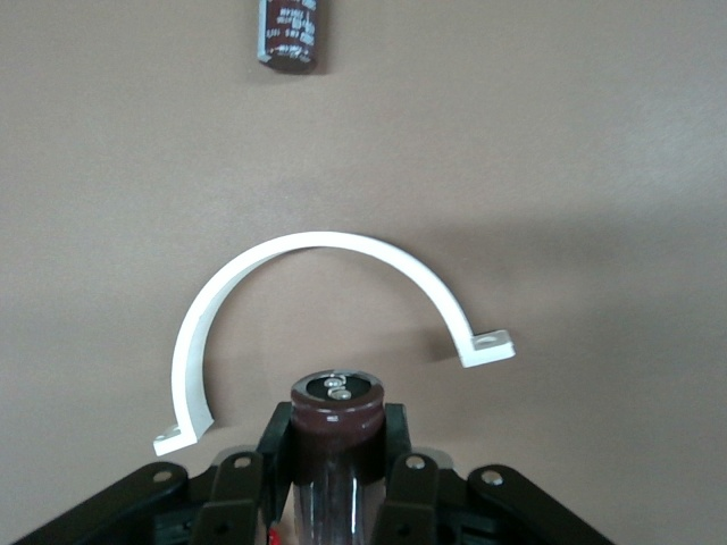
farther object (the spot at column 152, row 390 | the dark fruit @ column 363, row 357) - Not in this picture.
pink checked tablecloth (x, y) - Can't see any pink checked tablecloth.
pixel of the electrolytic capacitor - column 335, row 414
